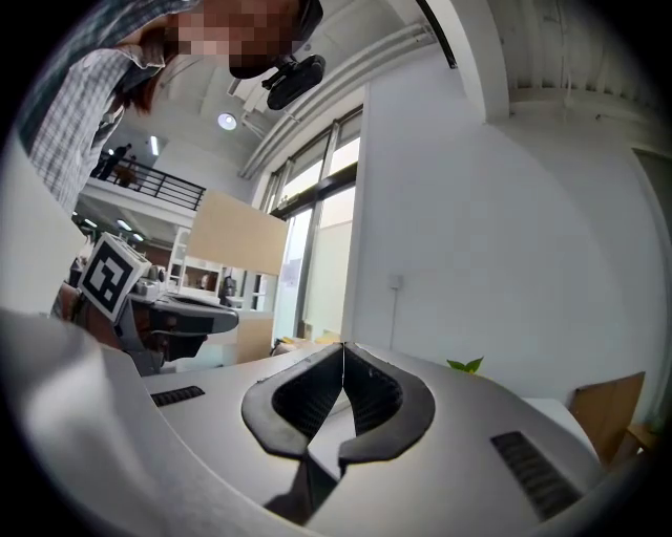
| the spot at (328, 171) distance from lens | 2.27 meters |
| farthest of the spot at (258, 138) and the spot at (363, 131) | the spot at (258, 138) |
| distance the spot at (258, 138) to the spot at (328, 156) | 3.42 meters |
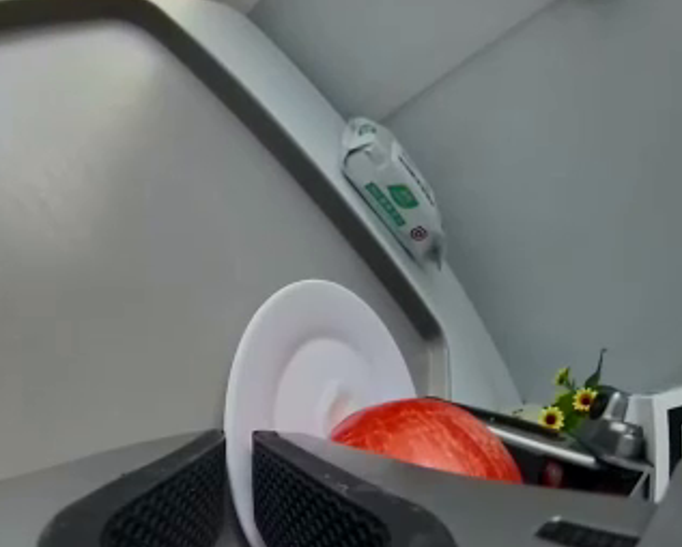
| the spot at (128, 436) distance from lens | 0.08 meters |
| farthest of the spot at (338, 78) and the spot at (155, 59) | the spot at (338, 78) |
| distance the spot at (22, 255) to the spot at (100, 384) | 0.05 meters |
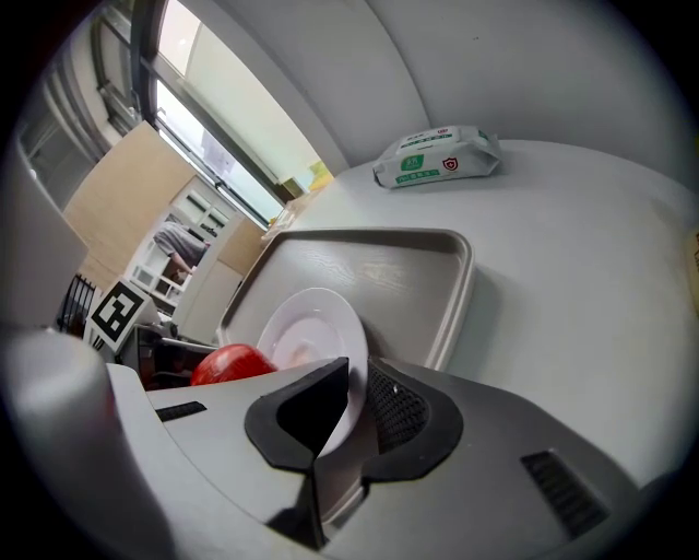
| the spot at (362, 130) distance from lens | 0.38 meters |
| farthest of the spot at (482, 162) and the spot at (478, 352) | the spot at (482, 162) |
| distance the spot at (294, 256) to the spot at (240, 224) | 1.17 meters |
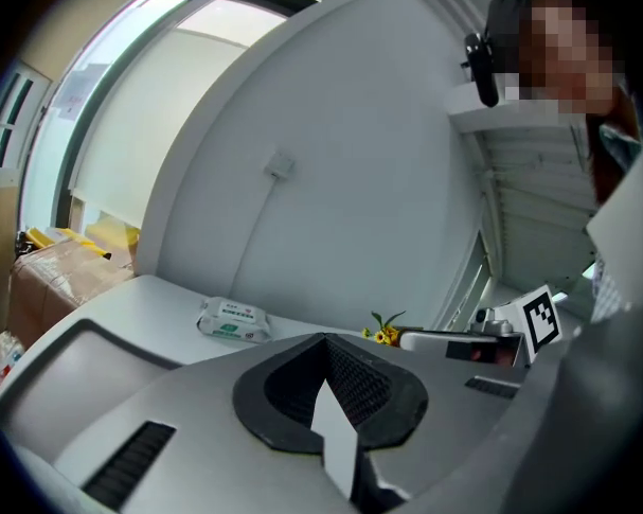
| the spot at (293, 266) distance from lens | 0.63 meters |
| farthest of the spot at (254, 124) and the spot at (385, 369) | the spot at (254, 124) |
| distance the spot at (293, 266) to the spot at (385, 369) | 0.59 meters |
